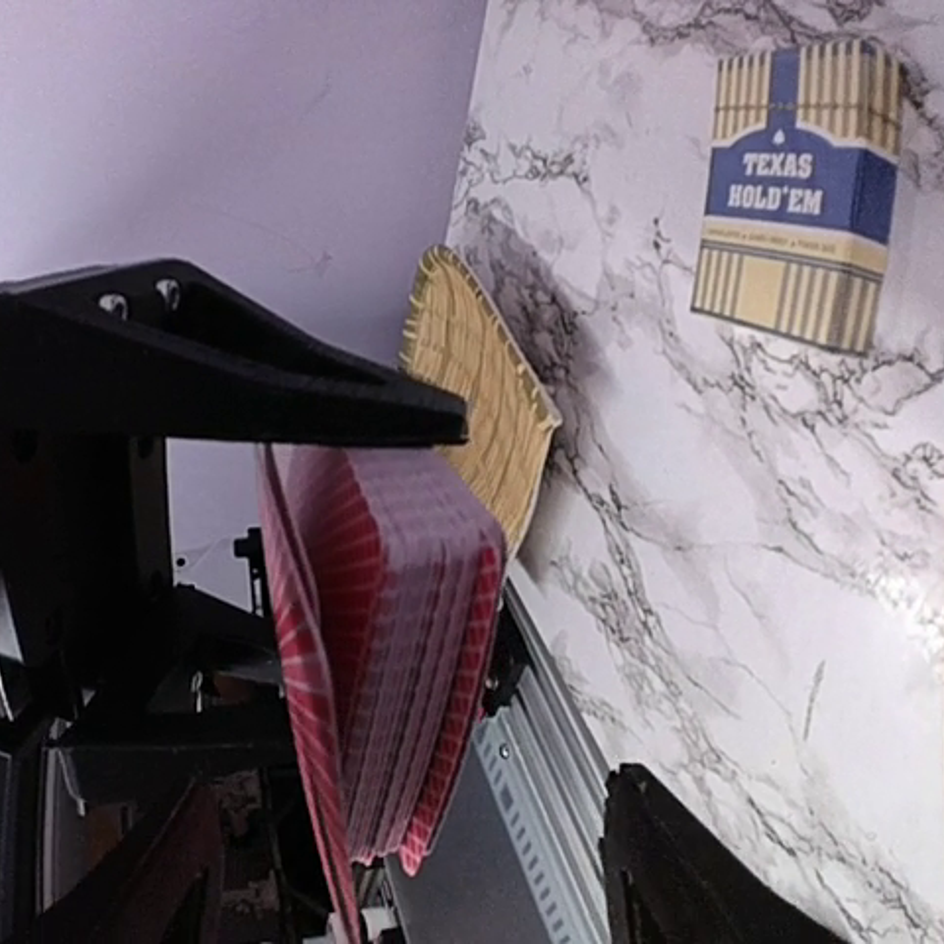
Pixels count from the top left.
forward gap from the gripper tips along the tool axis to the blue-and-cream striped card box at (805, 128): 12.0 centimeters.
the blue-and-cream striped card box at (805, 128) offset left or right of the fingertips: 11.4 centimeters to the right.
